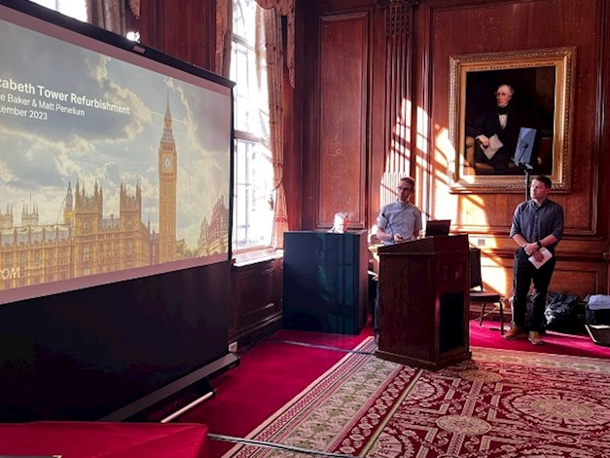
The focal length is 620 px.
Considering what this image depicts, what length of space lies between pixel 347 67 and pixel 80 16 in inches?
159

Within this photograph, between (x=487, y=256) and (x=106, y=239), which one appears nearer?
(x=106, y=239)

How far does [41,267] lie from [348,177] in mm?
4888

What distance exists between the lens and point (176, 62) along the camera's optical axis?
153 inches

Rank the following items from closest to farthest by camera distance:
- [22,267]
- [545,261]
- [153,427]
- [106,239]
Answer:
[153,427], [22,267], [106,239], [545,261]

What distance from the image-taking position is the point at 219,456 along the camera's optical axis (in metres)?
3.12

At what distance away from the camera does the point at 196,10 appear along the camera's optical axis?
194 inches

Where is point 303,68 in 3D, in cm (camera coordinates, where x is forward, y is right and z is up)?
(743, -2, 192)

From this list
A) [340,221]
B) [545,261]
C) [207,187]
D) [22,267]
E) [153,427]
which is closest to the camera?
[153,427]

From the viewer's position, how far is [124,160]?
3.41 meters

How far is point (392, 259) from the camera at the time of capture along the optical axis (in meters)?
4.86

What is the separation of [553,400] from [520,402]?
23 centimetres

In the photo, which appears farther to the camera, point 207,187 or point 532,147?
point 532,147

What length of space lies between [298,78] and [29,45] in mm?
4793

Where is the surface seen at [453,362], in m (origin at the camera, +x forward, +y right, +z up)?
(4.84, 1.16, -1.04)

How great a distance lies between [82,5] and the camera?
3.81 meters

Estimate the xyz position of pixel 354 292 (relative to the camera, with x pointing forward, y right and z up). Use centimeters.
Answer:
(600, 48, -62)

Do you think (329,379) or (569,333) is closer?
(329,379)

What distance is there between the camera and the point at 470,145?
6.87 meters

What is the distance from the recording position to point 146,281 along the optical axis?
3.60m

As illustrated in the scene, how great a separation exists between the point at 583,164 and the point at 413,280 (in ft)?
9.69

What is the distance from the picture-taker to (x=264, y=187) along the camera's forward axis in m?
6.51

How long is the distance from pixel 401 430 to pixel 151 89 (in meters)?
2.44
